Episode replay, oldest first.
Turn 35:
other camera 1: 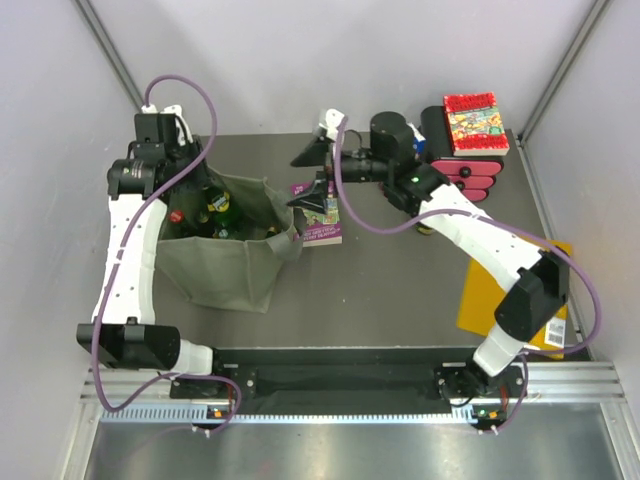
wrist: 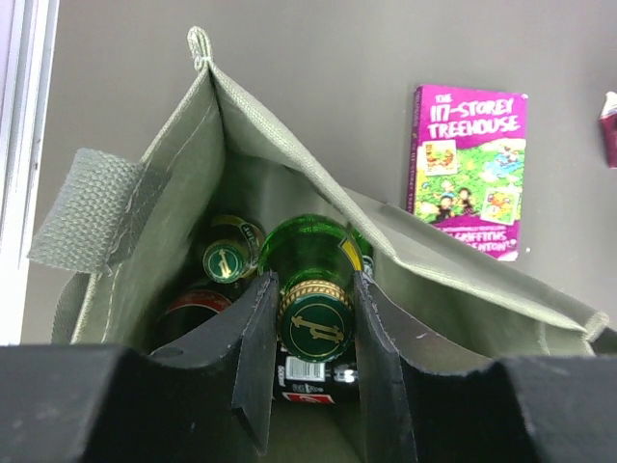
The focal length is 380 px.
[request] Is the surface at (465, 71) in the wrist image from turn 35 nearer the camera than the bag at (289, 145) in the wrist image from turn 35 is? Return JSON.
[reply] {"value": false}
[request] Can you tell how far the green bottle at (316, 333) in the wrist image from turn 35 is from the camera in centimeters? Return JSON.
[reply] {"value_cm": 12.9}
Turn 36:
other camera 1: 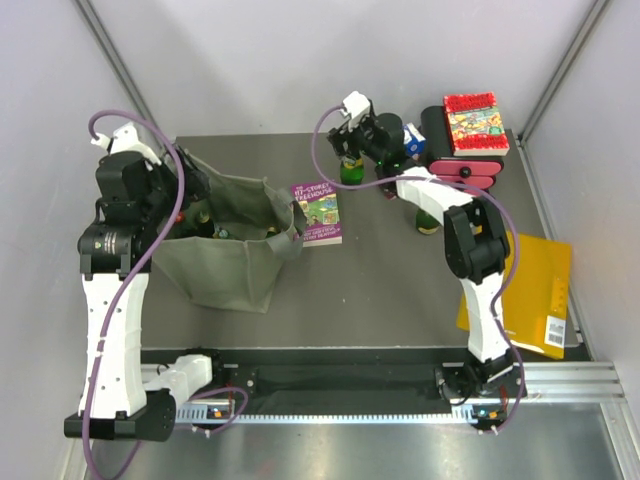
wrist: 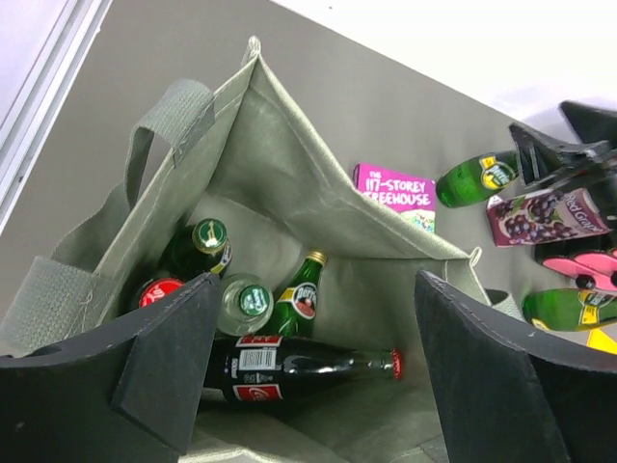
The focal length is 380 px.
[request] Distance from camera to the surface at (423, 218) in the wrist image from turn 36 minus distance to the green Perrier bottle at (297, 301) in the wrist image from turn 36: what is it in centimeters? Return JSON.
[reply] {"value_cm": 12.6}
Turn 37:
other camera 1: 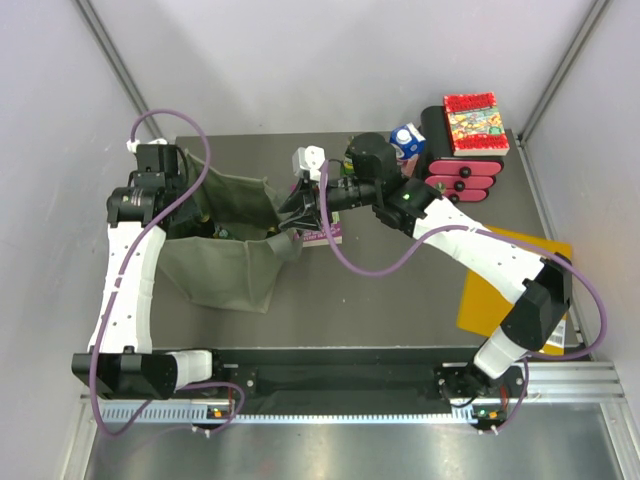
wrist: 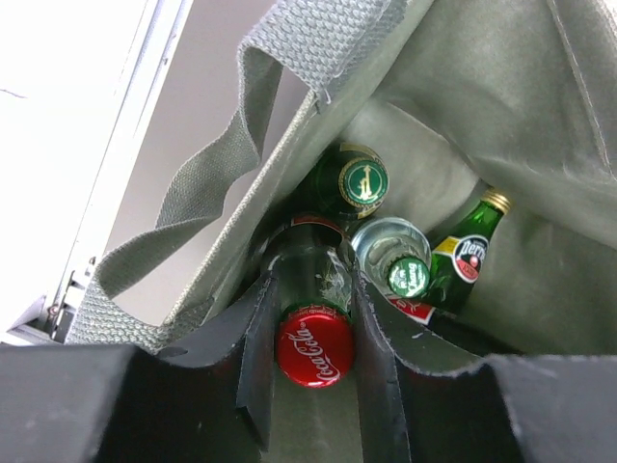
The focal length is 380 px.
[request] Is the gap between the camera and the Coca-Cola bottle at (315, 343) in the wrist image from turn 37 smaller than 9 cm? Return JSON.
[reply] {"value": false}
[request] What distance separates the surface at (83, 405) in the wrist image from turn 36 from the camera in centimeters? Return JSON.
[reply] {"value_cm": 6.4}
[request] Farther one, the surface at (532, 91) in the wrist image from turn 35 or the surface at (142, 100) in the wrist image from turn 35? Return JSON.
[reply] {"value": "surface at (532, 91) in the wrist image from turn 35"}
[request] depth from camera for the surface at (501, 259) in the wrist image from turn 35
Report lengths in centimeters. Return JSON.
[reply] {"value_cm": 44.9}
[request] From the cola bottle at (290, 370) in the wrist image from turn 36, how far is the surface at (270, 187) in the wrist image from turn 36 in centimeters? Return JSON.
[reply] {"value_cm": 17.5}
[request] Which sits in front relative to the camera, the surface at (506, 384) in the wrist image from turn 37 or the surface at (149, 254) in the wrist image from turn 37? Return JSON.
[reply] {"value": "surface at (506, 384) in the wrist image from turn 37"}
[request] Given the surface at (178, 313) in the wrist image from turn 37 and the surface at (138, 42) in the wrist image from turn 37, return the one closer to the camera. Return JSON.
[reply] {"value": "surface at (178, 313) in the wrist image from turn 37"}
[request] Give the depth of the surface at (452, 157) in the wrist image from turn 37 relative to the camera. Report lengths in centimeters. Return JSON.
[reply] {"value_cm": 38.8}
